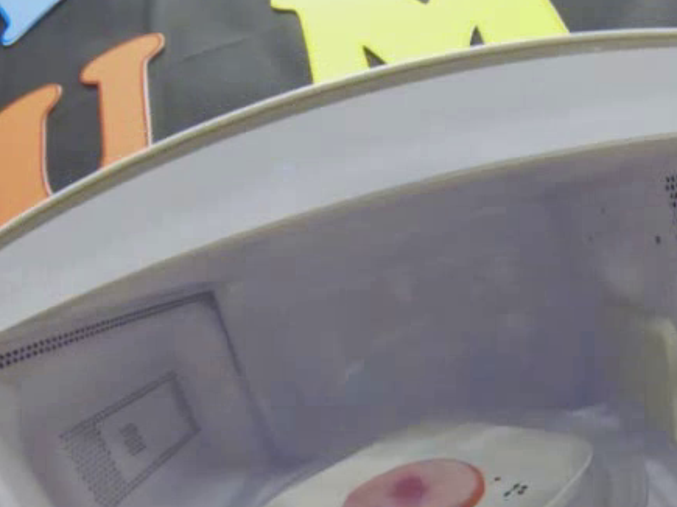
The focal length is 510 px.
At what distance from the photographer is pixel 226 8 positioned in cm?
53.8

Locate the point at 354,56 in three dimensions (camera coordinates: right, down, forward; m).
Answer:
(0.008, -0.252, 0.518)

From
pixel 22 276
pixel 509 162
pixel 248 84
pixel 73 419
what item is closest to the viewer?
pixel 509 162

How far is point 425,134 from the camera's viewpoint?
0.106m

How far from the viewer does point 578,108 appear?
98 mm

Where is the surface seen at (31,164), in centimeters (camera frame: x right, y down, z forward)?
(-39.0, -15.0, 53.6)

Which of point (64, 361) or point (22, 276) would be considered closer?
point (22, 276)

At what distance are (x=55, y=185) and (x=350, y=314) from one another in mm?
419

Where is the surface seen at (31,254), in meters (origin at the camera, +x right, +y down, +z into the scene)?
(-0.093, -0.005, 0.130)

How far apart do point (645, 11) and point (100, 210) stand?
63.8 centimetres

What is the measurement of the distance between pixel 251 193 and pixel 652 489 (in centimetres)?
23.4

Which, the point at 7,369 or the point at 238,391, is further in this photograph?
the point at 238,391

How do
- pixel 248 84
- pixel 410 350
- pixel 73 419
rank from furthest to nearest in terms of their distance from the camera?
pixel 248 84, pixel 410 350, pixel 73 419

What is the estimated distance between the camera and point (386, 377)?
0.408 m

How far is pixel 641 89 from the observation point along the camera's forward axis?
0.094 meters

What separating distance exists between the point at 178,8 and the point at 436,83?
1.929 feet

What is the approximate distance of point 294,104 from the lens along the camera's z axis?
0.112 m

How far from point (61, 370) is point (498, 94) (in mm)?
245

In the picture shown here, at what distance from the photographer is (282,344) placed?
422mm

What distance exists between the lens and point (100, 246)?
0.125 meters

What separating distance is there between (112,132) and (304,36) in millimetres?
248

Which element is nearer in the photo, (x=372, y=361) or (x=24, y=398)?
(x=24, y=398)

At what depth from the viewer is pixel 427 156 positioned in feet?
0.350
